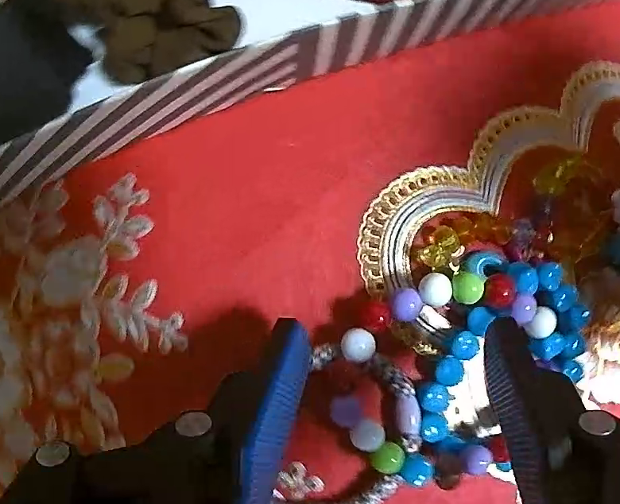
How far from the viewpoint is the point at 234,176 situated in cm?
15.3

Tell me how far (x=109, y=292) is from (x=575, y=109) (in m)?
0.177

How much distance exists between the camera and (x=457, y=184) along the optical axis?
154 mm

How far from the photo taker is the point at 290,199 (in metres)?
0.152

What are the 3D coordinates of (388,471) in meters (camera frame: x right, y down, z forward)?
(0.020, 0.063, 0.128)

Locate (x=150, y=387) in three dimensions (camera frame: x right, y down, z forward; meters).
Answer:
(-0.051, 0.043, 0.144)

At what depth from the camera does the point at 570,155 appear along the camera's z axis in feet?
0.512

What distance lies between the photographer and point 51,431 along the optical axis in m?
0.141

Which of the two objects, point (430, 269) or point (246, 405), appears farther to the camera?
point (430, 269)

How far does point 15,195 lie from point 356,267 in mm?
119

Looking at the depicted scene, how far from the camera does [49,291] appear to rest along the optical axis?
0.482ft

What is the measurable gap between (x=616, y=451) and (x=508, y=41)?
15.2cm

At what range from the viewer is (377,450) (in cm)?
12.9

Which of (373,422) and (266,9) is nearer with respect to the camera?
(373,422)

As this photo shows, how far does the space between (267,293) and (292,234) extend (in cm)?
2.0

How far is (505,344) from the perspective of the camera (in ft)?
0.336

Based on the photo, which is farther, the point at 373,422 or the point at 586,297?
the point at 586,297

